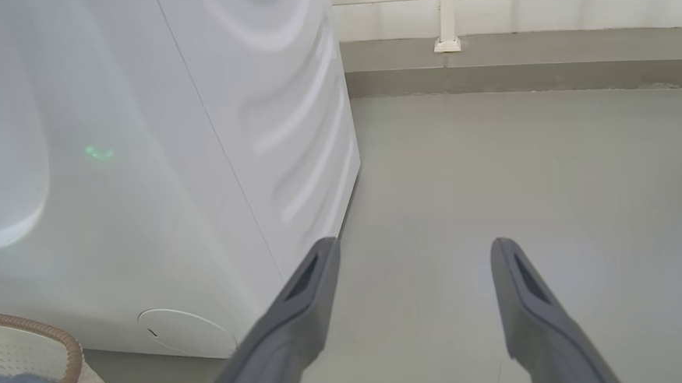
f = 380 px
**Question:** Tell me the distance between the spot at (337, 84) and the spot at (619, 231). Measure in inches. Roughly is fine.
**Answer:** about 19in

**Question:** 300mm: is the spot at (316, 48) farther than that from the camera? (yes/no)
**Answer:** yes

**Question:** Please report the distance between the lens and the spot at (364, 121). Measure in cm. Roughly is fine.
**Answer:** about 93cm

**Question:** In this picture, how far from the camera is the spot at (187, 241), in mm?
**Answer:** about 335mm

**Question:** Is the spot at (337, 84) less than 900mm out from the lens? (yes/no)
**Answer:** yes

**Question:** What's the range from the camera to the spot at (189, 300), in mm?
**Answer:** about 400mm

